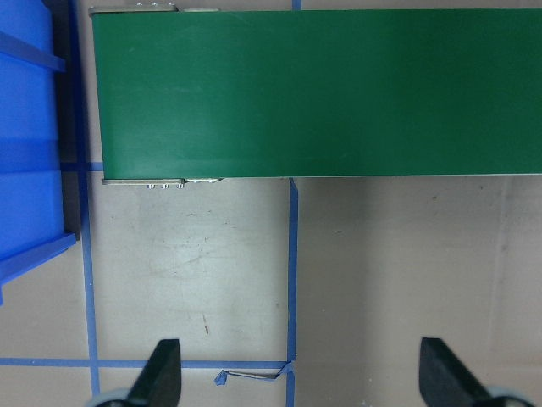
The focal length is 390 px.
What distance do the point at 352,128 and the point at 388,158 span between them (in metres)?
0.045

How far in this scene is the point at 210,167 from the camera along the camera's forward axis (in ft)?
1.232

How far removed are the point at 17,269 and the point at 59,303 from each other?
13.9cm

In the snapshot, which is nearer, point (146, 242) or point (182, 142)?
point (182, 142)

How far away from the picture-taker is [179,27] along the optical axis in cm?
35.7

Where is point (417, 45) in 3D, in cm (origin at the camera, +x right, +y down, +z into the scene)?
(13.2, -14.7, 36.1)

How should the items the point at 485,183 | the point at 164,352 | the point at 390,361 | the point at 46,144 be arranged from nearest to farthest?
the point at 164,352 < the point at 46,144 < the point at 485,183 < the point at 390,361

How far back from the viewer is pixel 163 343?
0.141 m

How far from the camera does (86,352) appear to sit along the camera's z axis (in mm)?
479

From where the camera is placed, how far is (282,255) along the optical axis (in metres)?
0.461

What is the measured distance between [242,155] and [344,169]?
0.321 feet

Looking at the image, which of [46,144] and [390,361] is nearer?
[46,144]

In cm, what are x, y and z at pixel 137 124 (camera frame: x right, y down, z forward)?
(-12.8, -7.6, 37.0)

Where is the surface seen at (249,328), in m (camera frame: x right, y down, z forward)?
(-0.029, 0.149, 0.474)

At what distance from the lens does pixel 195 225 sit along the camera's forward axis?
1.495 ft

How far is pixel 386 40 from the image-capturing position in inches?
14.16

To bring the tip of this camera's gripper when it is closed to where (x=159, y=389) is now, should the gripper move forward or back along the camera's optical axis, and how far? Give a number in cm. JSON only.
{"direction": "back", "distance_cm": 4.2}

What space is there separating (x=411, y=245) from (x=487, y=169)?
0.125 meters

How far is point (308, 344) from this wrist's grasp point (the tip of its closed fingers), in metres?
0.337

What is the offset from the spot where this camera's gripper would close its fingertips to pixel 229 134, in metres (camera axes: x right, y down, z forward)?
(-0.054, -0.124, 0.212)

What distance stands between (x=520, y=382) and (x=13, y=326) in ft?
2.050

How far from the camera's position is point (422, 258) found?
0.461 metres

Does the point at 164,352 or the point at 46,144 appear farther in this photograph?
the point at 46,144

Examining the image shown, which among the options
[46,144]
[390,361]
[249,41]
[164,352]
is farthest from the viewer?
[390,361]

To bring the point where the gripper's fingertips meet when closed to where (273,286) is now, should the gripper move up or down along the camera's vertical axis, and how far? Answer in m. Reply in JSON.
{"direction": "down", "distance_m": 0.039}

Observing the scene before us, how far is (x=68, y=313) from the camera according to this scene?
47.2cm

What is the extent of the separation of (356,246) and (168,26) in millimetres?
303
